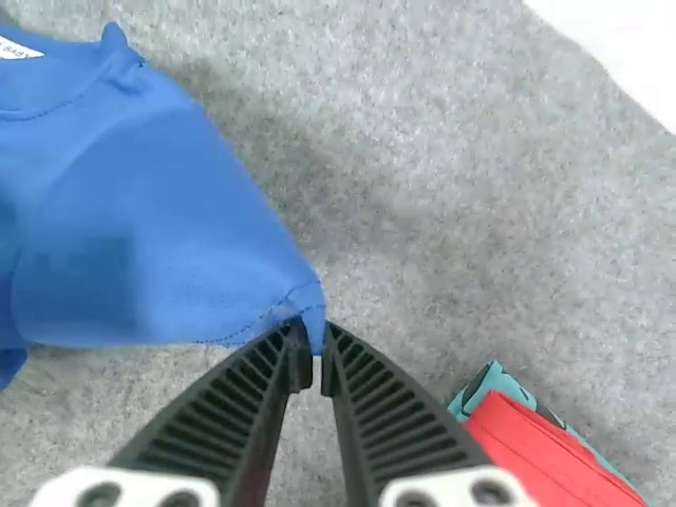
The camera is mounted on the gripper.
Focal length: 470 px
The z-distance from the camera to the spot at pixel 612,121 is 334 mm.
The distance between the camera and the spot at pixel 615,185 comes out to 336 mm.
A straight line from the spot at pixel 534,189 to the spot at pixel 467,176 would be 50 mm long.
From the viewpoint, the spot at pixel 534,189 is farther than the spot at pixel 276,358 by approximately 205 mm.
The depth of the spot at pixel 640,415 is 344 mm.
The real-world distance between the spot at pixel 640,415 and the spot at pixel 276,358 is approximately 336 mm.
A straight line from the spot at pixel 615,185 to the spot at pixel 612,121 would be 44 mm long.
